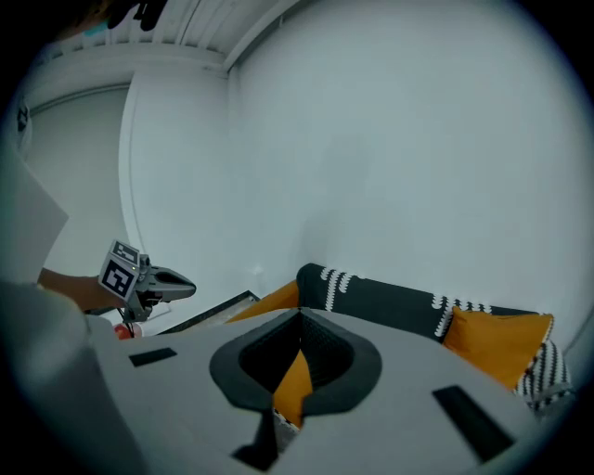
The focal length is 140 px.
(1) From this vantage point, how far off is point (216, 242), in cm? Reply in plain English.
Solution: Seen from the camera, point (216, 242) lies at a depth of 117.6 centimetres.
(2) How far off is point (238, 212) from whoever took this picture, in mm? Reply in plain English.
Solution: In camera coordinates, point (238, 212) has a depth of 1333 millimetres.
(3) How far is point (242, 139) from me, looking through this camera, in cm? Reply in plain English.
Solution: Measured from the camera, point (242, 139) is 109.6 centimetres away.
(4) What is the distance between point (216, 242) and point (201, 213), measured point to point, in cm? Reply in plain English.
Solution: The segment joining point (216, 242) and point (201, 213) has a length of 28.8 centimetres.
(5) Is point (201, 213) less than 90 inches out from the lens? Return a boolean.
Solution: True
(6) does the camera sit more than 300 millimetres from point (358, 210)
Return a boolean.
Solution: True
